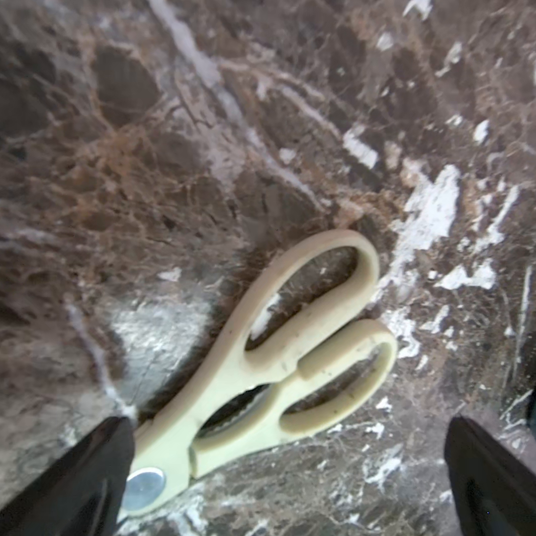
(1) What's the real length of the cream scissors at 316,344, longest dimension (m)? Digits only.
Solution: 0.11
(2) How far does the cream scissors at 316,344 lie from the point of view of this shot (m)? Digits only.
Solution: 0.14
